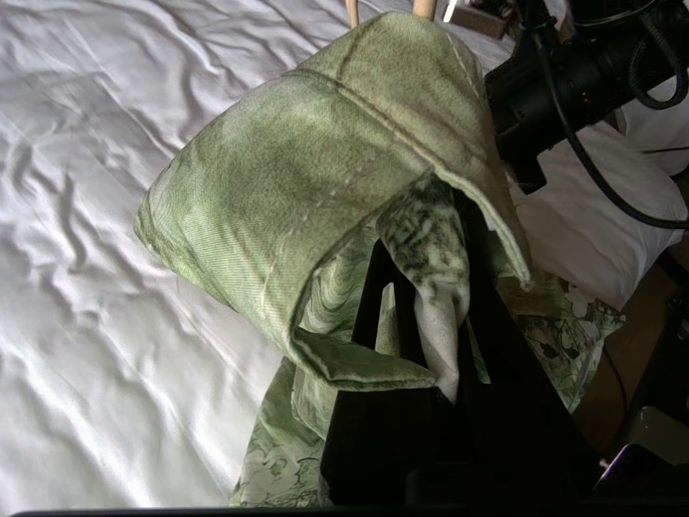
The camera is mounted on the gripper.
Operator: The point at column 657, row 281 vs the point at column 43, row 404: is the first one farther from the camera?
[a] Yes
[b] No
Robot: [a]
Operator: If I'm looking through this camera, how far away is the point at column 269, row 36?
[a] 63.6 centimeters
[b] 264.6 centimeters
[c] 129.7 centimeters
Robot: [a]
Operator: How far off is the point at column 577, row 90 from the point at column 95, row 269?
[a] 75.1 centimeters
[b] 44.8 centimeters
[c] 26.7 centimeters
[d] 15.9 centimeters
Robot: [b]
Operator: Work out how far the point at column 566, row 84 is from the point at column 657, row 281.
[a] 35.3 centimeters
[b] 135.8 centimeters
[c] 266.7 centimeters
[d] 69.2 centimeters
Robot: [b]
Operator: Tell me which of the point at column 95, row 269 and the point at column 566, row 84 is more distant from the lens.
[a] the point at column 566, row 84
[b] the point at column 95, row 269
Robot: [b]
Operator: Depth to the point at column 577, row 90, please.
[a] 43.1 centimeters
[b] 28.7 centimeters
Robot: [b]
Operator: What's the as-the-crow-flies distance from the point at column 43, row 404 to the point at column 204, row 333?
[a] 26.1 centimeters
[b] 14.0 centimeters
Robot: [b]
